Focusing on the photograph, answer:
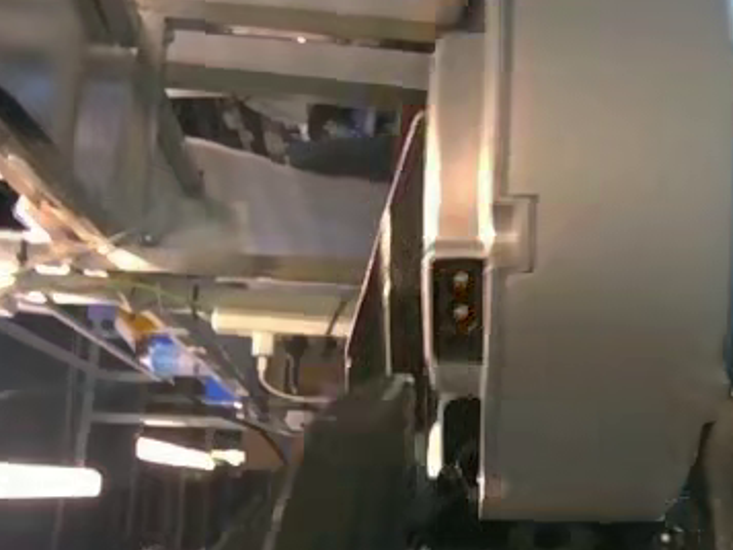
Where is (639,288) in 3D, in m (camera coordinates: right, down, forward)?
(0.028, 0.001, 0.080)

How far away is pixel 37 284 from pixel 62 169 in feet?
0.550

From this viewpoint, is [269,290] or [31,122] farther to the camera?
[269,290]

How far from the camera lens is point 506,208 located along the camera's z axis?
8.1 cm

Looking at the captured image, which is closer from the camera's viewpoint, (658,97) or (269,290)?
(658,97)

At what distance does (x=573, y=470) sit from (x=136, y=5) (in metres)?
0.932

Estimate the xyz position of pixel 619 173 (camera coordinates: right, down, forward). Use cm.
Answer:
(2.6, -1.0, 8.1)

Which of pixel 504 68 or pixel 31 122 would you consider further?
pixel 31 122

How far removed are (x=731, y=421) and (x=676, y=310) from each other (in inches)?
0.52

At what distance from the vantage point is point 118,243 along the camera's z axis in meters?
0.898

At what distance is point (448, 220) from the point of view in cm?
8.8

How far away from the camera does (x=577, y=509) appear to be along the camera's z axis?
3.73 inches

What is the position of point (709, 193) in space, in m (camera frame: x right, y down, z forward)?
(0.035, -0.008, 0.080)

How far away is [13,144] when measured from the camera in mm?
680

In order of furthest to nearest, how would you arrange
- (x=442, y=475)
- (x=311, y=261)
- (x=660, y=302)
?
1. (x=311, y=261)
2. (x=442, y=475)
3. (x=660, y=302)

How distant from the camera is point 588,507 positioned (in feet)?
0.309

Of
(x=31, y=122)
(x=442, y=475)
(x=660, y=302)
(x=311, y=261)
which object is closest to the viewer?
(x=660, y=302)

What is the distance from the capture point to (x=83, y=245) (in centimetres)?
88.6

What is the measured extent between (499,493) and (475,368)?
0.016 metres

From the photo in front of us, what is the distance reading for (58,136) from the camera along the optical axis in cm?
82.6

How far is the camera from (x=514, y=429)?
0.087 metres

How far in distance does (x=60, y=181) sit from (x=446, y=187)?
76.4 cm

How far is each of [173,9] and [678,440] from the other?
3.140 ft
